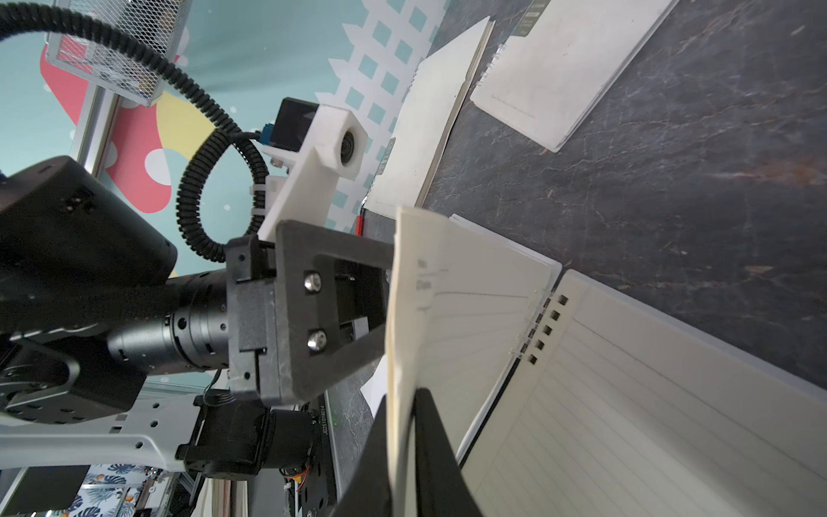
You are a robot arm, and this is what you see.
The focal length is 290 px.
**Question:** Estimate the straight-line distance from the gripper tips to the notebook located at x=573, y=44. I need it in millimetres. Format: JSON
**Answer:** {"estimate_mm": 287}

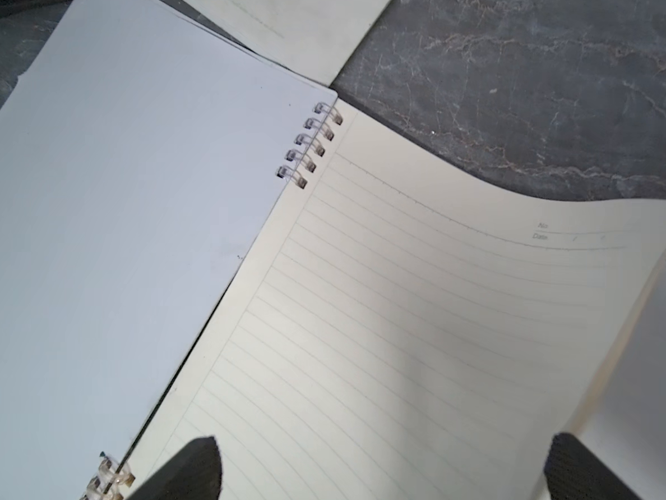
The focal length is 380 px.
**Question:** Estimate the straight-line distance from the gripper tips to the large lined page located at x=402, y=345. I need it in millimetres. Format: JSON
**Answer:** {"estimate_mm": 99}

